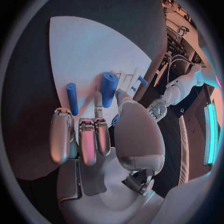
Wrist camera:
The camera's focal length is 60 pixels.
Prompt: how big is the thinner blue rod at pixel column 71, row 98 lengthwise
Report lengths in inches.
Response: Around 1.9 inches

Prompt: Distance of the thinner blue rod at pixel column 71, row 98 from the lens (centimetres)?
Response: Around 8.5 centimetres

